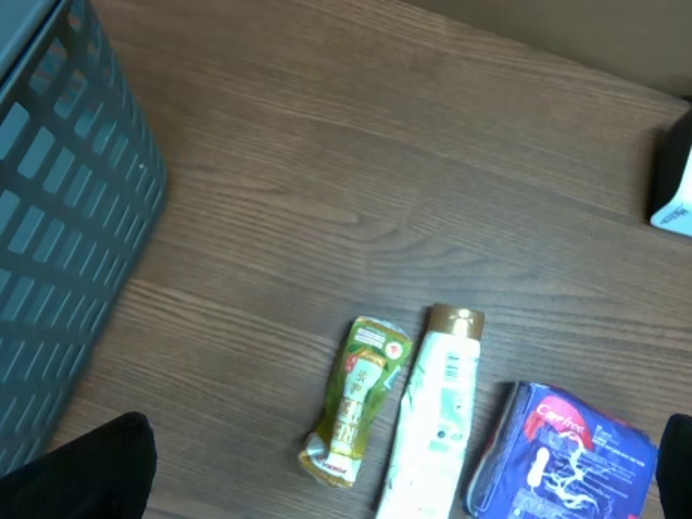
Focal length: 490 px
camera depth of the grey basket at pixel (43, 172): 25.4 cm.
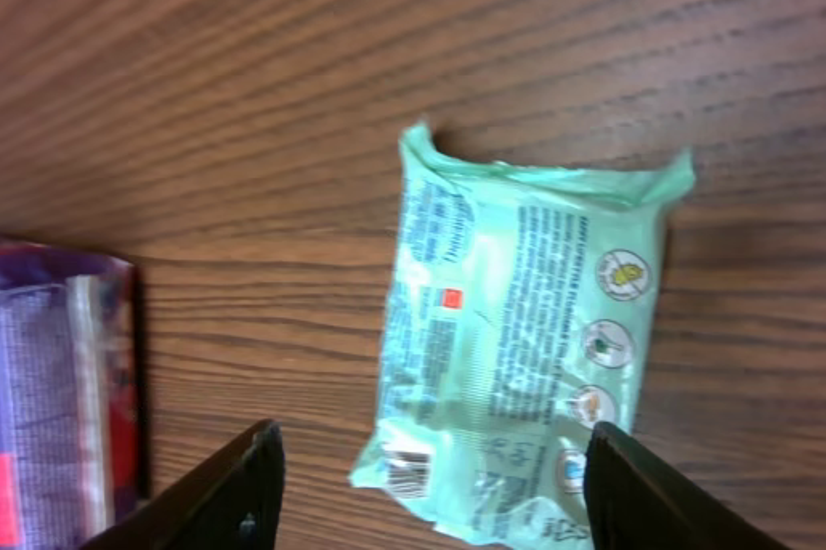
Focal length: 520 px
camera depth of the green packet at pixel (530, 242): 13.6 cm.
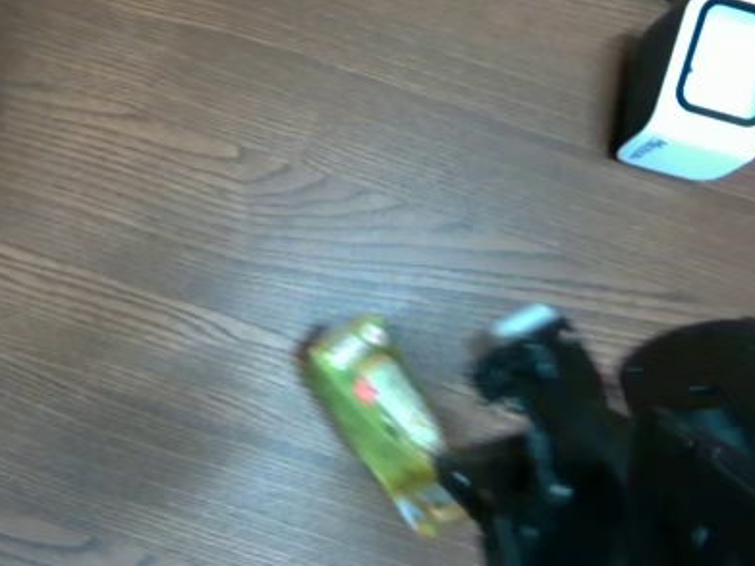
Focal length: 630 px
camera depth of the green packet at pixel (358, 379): 40.3 cm.
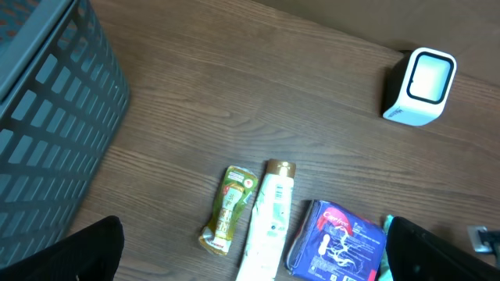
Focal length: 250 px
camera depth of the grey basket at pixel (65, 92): 25.6 cm.
